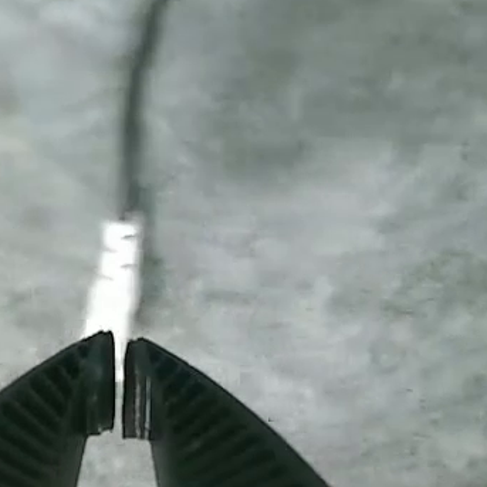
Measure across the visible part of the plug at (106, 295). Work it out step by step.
True size ≈ 1.3 cm
Edges: (89, 292), (137, 302)
Apparent size = sqrt((137 - 89)^2 + (302 - 292)^2) = 49 px
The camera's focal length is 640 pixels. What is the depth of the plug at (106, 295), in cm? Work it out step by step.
Depth = focal length * true size / apparent size = 640 * 1.3 / 49 = 17.0 cm
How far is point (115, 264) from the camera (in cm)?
16.0
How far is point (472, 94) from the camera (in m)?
0.14
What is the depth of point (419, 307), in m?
0.17
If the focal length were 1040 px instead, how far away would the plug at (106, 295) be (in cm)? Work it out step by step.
Depth = focal length * true size / apparent size = 1040 * 1.3 / 49 = 27.6 cm
